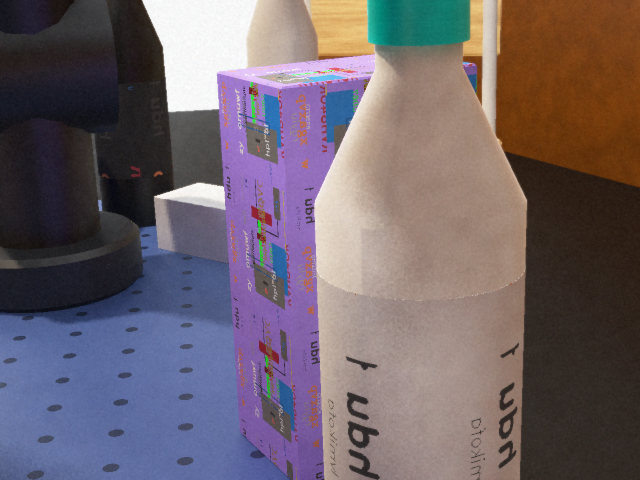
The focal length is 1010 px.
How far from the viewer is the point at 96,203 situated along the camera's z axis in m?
0.669

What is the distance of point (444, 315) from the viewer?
0.942 feet

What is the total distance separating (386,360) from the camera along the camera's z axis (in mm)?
294

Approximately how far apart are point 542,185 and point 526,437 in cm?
182.1

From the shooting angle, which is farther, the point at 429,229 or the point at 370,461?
the point at 370,461

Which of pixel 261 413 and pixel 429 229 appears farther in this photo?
pixel 261 413

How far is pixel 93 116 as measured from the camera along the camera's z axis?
0.630m

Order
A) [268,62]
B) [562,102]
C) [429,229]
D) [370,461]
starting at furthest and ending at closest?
[562,102] → [268,62] → [370,461] → [429,229]

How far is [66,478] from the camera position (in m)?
0.436

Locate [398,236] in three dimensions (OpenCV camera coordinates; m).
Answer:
(0.022, -0.001, 0.281)

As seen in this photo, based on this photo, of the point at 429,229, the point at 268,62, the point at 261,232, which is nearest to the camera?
the point at 429,229

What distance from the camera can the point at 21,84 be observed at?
0.600 m

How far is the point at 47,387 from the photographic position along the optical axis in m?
0.525

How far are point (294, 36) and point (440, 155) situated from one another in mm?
548

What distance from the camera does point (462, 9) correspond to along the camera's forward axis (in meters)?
0.284

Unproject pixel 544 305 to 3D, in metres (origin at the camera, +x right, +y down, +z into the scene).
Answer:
(0.536, 0.156, 2.402)

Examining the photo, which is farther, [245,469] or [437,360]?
[245,469]

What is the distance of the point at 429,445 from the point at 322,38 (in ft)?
6.053

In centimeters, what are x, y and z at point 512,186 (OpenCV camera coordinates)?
(5.7, -1.6, 29.6)

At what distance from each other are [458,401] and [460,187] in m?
0.064

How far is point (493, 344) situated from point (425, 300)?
0.027 metres

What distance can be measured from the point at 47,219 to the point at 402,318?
0.401m

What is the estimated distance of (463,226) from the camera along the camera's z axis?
281 millimetres
